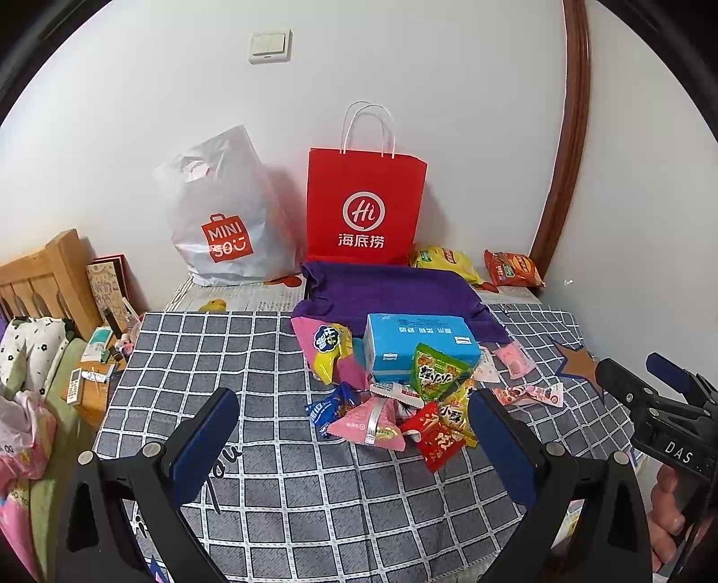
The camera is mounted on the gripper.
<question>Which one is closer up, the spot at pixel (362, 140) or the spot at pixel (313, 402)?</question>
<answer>spot at pixel (313, 402)</answer>
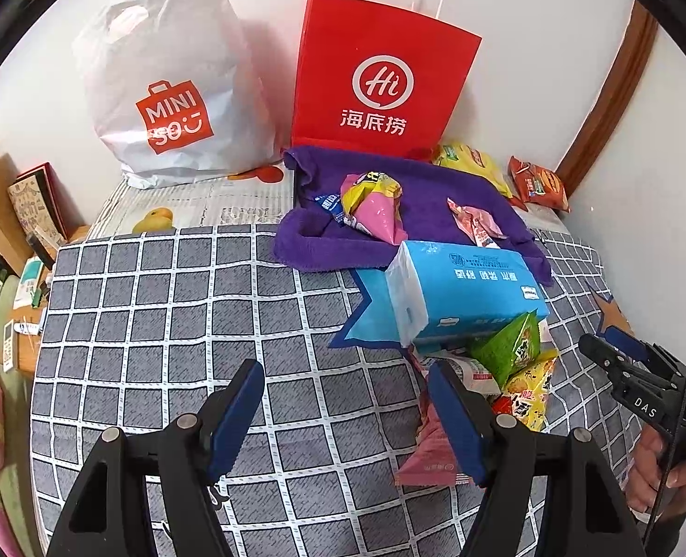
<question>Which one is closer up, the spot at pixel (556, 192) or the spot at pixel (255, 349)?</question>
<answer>spot at pixel (255, 349)</answer>
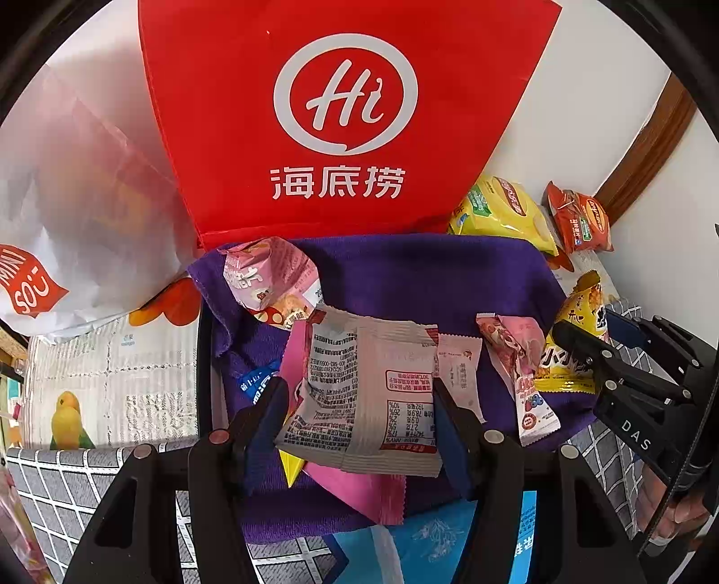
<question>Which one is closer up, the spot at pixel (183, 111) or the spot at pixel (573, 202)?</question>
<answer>spot at pixel (183, 111)</answer>
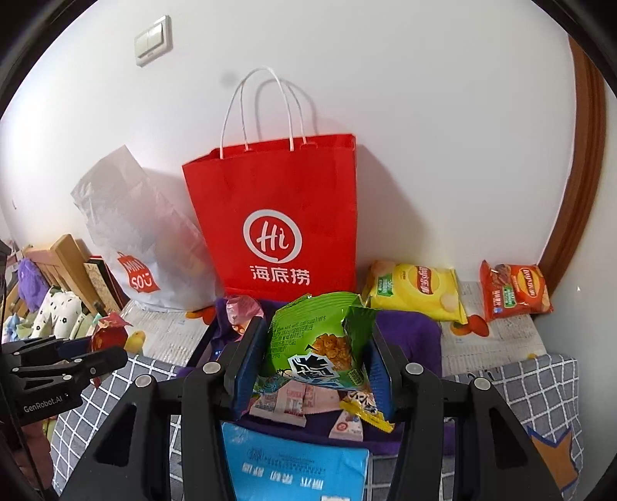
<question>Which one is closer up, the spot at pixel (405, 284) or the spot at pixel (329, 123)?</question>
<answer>spot at pixel (329, 123)</answer>
